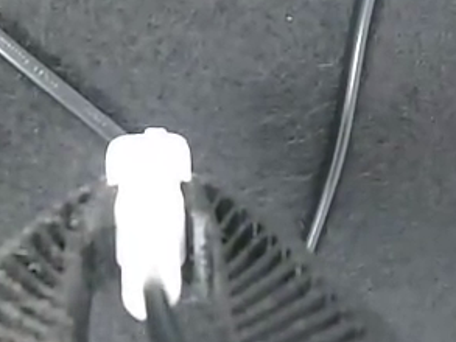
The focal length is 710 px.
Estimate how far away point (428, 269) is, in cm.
17.6
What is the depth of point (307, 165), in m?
0.170
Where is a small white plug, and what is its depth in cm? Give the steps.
Position in the image: (150, 164)
Edges: (115, 223), (184, 223)
Apparent span = 184 - 115 = 69 px
Actual span ~ 1.2 cm
Depth = focal length * actual span / apparent span = 710 * 1.2 / 69 = 12.3 cm
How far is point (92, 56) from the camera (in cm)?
16.4
